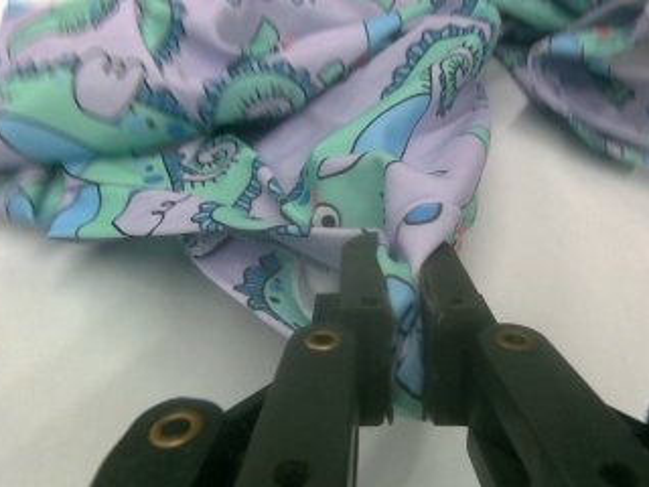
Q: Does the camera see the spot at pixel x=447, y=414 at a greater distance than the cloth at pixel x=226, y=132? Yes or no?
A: no
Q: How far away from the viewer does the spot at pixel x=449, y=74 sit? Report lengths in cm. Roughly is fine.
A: about 16 centimeters
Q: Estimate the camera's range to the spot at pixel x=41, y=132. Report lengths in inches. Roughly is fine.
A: about 5 inches
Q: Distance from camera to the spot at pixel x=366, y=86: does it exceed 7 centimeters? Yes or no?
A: yes
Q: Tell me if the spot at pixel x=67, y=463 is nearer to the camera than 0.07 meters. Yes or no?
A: no
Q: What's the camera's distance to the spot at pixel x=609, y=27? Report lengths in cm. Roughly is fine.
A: about 20 centimeters
